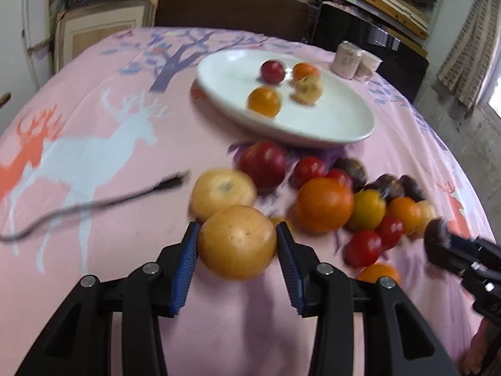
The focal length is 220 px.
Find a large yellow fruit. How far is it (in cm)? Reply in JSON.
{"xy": [237, 244], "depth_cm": 10.0}
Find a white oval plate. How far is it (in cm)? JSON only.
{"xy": [226, 84], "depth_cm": 28.2}
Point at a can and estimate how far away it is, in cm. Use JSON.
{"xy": [347, 60], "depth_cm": 42.0}
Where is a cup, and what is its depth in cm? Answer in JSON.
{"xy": [368, 65], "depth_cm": 42.8}
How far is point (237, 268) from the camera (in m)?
0.10
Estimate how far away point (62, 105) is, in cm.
20.4
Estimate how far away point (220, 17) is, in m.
0.91
